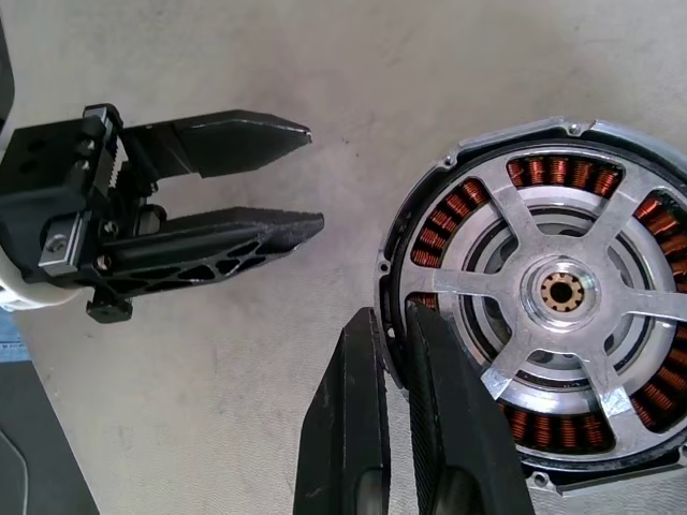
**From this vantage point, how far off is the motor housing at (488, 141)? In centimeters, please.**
10.2

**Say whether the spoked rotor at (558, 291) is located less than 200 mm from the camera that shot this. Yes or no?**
yes

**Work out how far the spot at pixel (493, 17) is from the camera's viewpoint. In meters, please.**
0.168

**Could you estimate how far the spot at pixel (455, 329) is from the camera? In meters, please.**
0.099

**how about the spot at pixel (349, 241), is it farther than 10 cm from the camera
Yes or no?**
yes

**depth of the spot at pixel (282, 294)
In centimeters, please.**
18.1

